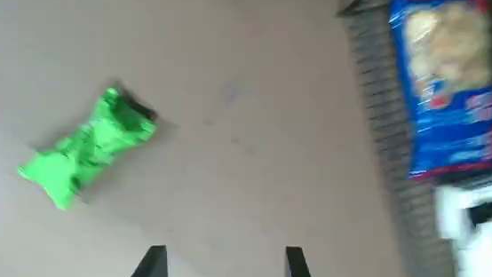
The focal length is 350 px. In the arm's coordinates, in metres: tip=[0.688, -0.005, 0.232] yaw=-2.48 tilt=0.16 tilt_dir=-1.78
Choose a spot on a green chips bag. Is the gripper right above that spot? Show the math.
Green chips bag: pixel (119, 124)
Going straight down, the gripper lands at: (214, 186)
Gap right in the picture ≈ -0.090 m
Gap up in the picture ≈ 0.066 m
Picture right, in the arm's axes = (cos(yaw), sin(yaw)) = (cos(-2.48), sin(-2.48)) = (-0.789, -0.614)
Picture up, in the arm's axes = (-sin(yaw), cos(yaw)) = (0.614, -0.789)
Move = gap right × picture right + gap up × picture up = -0.090 × (-0.789, -0.614) + 0.066 × (0.614, -0.789) = (0.112, 0.003) m
New position = tip + move = (0.688, -0.005) + (0.112, 0.003) = (0.800, -0.002) m
Distance to move = √(0.112² + 0.003²) = 0.112 m
Lined up (within 0.02 m)? 0.112 ≥ 0.02, so no
